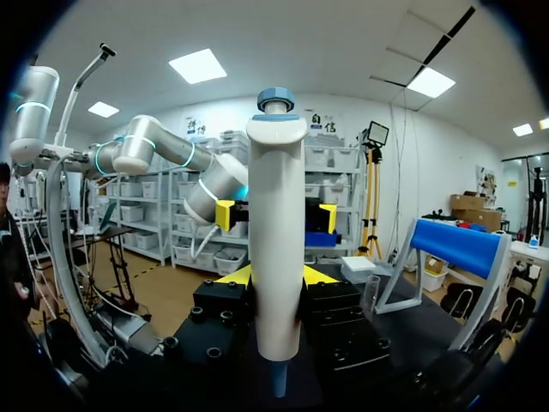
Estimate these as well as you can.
Estimate the camera's range to pixel (x=380, y=196).
(1) 3.59 metres (2) 2.29 metres (3) 1.46 metres
Answer: (2) 2.29 metres
Pixel (x=221, y=142) and pixel (x=430, y=242): which one is nearer to the camera?
(1) pixel (x=430, y=242) (2) pixel (x=221, y=142)
Answer: (1) pixel (x=430, y=242)
What is the depth separation between pixel (x=401, y=70) and pixel (x=383, y=154), the farther of the two?
(1) 0.89 metres (2) 0.52 metres
Answer: (1) 0.89 metres
I'd like the distance from the camera to pixel (x=250, y=112).
(1) 2.50 metres (2) 5.47 metres
Answer: (1) 2.50 metres
Depth reading at pixel (x=359, y=270)?
(1) 0.56 metres (2) 0.35 metres
Answer: (1) 0.56 metres
